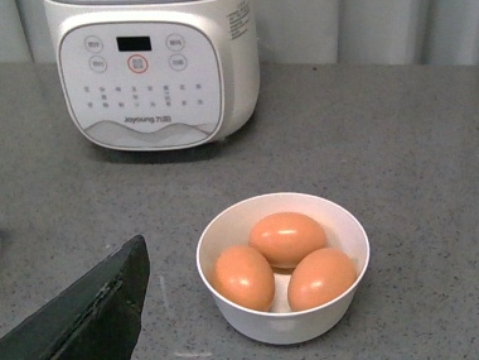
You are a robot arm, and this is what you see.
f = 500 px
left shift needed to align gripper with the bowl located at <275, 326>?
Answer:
yes
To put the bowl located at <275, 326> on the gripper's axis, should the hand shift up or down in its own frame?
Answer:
down
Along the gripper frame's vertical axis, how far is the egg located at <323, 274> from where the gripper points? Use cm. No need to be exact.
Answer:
down: 18 cm
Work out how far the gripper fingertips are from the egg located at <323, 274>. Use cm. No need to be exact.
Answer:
approx. 24 cm
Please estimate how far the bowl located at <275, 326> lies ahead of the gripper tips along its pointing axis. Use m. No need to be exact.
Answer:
approx. 0.14 m
